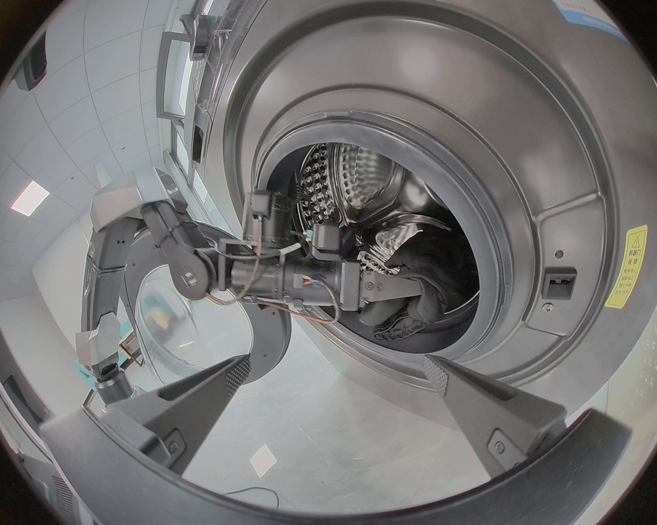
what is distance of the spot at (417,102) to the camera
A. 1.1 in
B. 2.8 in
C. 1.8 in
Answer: B
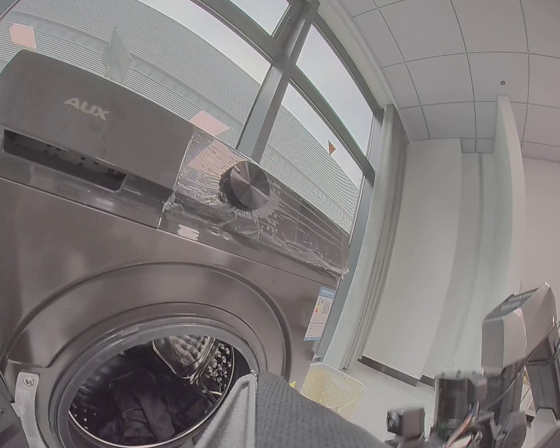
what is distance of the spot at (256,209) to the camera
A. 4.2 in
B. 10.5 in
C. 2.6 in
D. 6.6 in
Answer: B
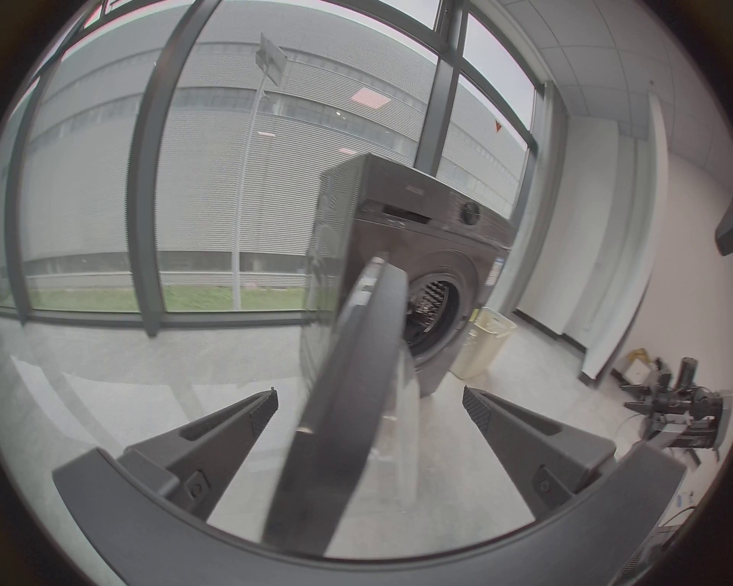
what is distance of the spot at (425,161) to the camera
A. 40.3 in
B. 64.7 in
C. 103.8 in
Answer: A
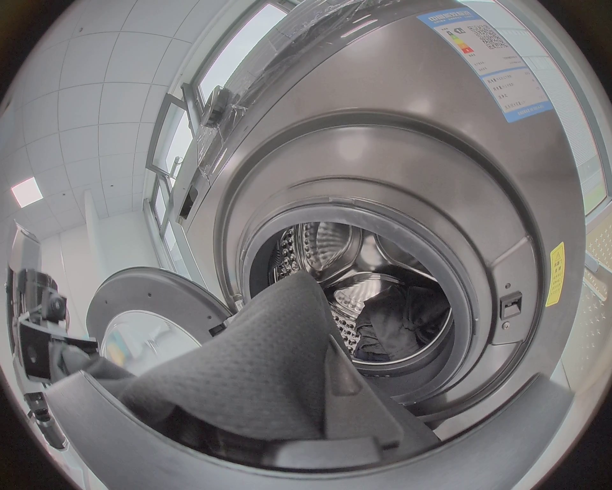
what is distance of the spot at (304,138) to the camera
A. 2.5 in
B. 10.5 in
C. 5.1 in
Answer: C
